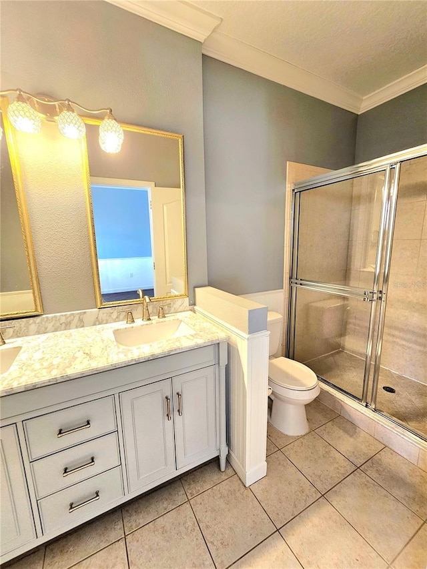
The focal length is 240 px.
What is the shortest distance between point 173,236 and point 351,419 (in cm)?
187

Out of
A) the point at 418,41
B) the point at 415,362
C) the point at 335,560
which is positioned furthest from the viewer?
the point at 415,362

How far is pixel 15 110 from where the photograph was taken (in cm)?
105

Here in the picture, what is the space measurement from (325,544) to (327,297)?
1.67 meters

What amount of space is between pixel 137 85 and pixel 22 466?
6.24 feet

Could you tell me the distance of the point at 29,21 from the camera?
3.63 ft

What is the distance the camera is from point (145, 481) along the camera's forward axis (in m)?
1.17

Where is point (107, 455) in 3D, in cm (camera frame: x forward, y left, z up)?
(106, 47, -76)

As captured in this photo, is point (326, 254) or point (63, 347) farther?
point (326, 254)

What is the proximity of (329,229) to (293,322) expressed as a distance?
3.18 ft

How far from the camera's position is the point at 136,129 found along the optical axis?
1383 mm

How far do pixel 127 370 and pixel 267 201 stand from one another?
1665mm

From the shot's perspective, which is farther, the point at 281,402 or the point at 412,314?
the point at 412,314

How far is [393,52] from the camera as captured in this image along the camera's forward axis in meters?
1.67

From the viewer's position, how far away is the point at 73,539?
42.9 inches

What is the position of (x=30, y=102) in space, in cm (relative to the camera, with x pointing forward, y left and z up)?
(114, 88, 88)

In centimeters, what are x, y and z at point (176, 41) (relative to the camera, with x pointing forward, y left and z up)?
(141, 22, 144)

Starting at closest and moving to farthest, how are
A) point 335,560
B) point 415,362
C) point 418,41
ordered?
point 335,560 → point 418,41 → point 415,362

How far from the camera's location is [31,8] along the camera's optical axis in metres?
1.10

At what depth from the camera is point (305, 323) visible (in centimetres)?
234

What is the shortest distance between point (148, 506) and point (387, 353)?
2.36 m

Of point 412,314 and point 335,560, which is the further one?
point 412,314

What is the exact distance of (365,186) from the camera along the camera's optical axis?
2064 millimetres
